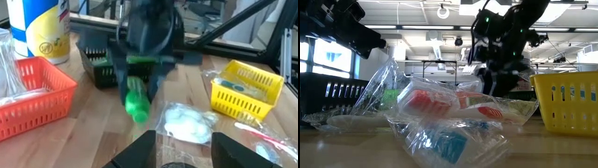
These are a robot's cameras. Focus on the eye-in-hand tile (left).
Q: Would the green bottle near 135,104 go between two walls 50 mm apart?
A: yes
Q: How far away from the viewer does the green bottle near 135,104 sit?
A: 35.6 cm
